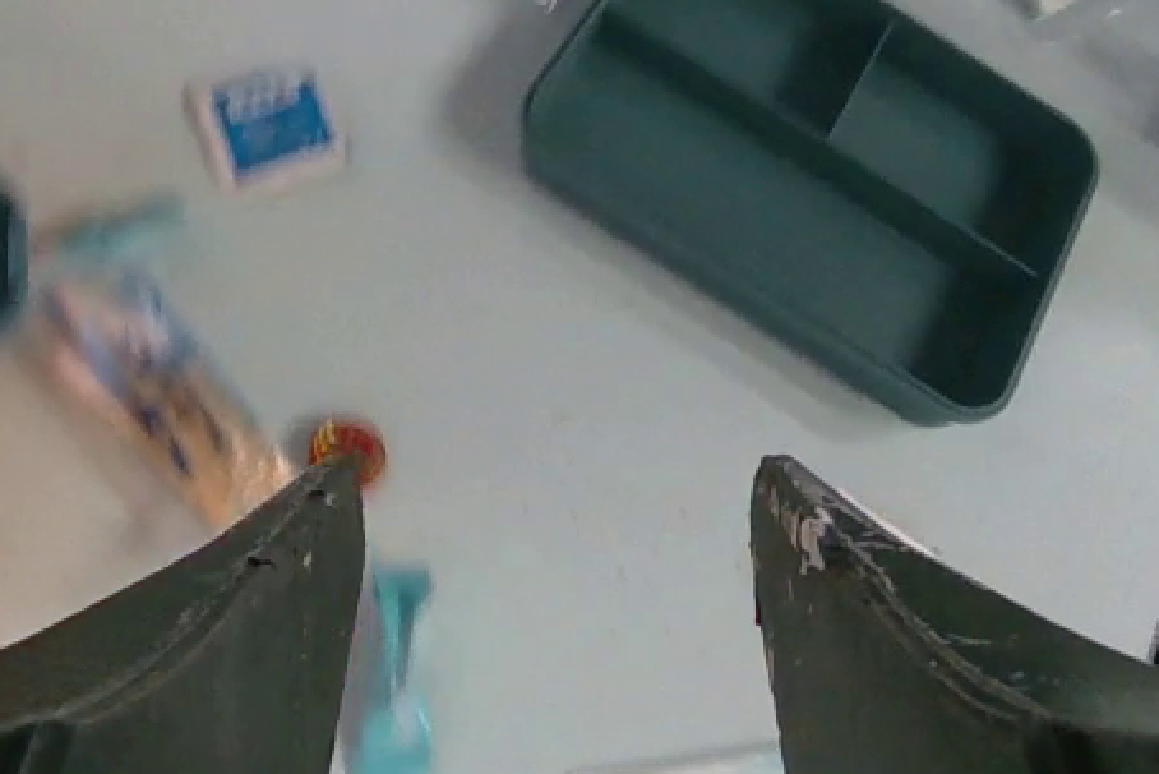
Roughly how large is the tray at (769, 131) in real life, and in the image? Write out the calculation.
Physical size ≈ 21.6 cm
Edge pixels: (588, 14), (1042, 305)
Apparent size = √((1042 − 588)² + (305 − 14)²) = 539 px
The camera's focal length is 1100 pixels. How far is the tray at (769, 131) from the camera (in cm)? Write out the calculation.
Distance = focal length × physical size / apparent size = 1100 × 21.6 / 539 = 44.1 cm
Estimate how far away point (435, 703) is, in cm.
35.7
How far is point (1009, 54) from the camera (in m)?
0.507
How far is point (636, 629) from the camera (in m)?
0.379
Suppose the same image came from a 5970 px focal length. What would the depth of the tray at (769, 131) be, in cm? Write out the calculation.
Distance = focal length × physical size / apparent size = 5970 × 21.6 / 539 = 239.2 cm
